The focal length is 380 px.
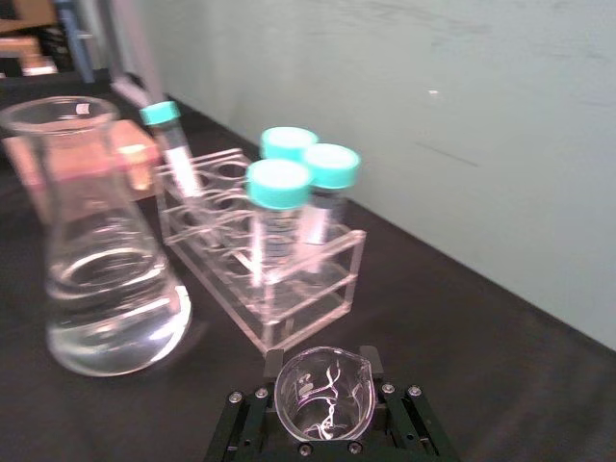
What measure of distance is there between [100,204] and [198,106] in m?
1.051

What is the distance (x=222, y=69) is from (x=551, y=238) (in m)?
0.841

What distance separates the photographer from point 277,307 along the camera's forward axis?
0.236 m

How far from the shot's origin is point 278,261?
226mm

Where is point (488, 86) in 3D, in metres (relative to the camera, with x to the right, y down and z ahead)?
(0.257, -0.207, 0.532)

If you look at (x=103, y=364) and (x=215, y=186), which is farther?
(x=215, y=186)

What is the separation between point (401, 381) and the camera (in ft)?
0.809

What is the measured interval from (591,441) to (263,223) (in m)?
0.235

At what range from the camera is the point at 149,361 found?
235 millimetres

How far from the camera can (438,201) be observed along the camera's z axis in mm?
667

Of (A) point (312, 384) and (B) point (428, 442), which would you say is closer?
(B) point (428, 442)

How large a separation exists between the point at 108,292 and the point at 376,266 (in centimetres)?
21.5

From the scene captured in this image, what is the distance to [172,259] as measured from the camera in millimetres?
321

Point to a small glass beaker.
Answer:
[322,393]

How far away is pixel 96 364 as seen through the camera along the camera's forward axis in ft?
0.723

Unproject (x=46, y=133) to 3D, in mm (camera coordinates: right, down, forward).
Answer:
(-107, -41, 154)

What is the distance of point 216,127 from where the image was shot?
559mm

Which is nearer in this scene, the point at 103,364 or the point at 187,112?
the point at 103,364
